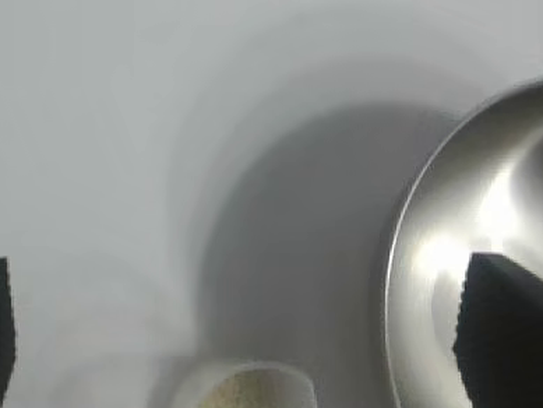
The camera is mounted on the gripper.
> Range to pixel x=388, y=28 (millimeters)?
420
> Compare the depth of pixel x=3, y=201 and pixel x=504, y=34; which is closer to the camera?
pixel x=3, y=201
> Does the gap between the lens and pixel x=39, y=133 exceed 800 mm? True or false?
False
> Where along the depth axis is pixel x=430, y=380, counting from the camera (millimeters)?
400
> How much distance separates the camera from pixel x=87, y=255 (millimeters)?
365
